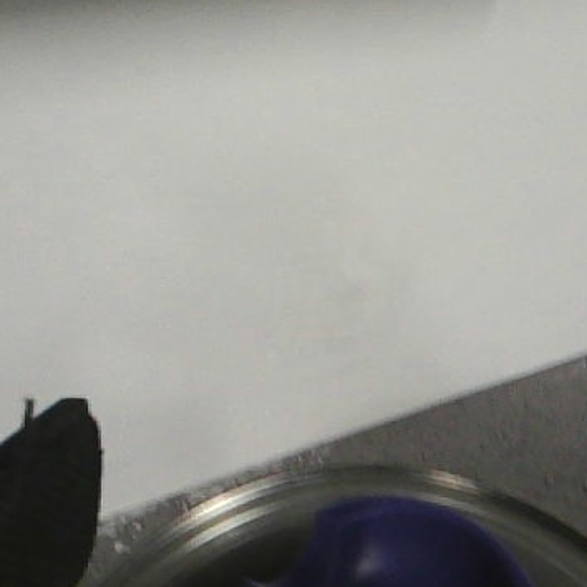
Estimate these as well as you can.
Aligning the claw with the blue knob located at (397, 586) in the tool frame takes 0.6cm right and 6.0cm down.
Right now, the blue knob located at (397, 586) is 7.1cm from the gripper tips.
